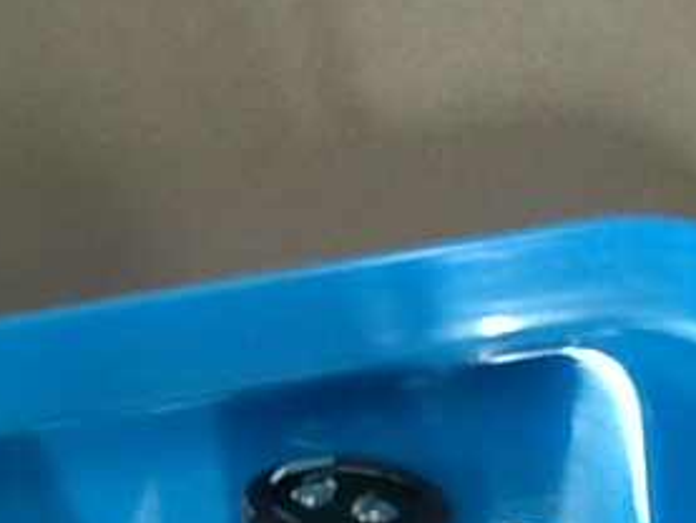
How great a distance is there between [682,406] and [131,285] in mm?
84

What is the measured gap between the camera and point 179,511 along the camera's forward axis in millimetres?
152

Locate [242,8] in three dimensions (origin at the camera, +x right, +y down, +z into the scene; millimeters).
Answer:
(-15, -36, 140)

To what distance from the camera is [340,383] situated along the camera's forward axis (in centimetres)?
14.8

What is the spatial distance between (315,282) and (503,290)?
0.073 feet

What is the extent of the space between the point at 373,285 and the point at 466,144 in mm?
38

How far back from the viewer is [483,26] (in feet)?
0.462

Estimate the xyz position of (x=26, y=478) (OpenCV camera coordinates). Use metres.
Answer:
(-0.051, 0.034, 0.151)

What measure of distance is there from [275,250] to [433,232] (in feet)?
0.078

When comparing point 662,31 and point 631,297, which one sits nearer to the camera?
point 631,297

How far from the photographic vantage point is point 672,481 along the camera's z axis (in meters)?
0.149

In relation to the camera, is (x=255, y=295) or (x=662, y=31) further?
(x=662, y=31)

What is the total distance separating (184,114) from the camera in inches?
5.62

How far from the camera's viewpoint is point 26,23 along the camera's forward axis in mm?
140

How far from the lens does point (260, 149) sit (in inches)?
5.66

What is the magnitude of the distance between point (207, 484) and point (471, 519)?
0.042m

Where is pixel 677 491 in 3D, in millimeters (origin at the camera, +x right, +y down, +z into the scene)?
(50, 35, 148)

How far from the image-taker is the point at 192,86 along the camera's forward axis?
0.466 ft

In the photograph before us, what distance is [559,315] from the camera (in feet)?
0.380

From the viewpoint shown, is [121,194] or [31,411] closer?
[31,411]

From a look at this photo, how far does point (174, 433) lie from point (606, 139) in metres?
0.079
